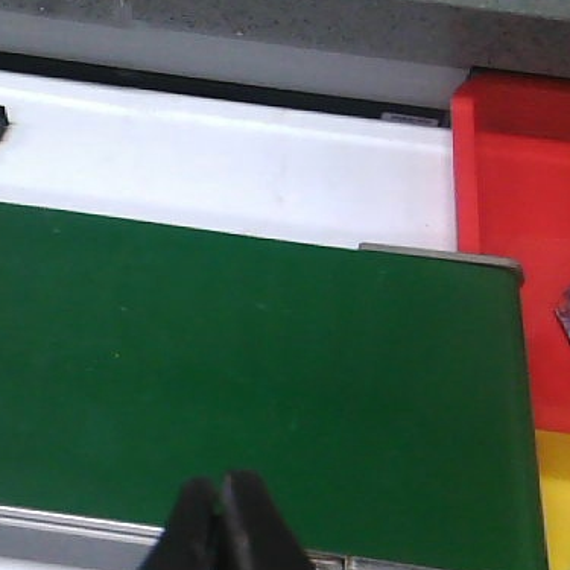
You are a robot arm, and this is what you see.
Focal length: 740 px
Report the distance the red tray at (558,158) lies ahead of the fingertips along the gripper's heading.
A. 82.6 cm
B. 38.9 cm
B. 38.9 cm
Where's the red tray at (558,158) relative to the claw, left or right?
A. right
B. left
A. right
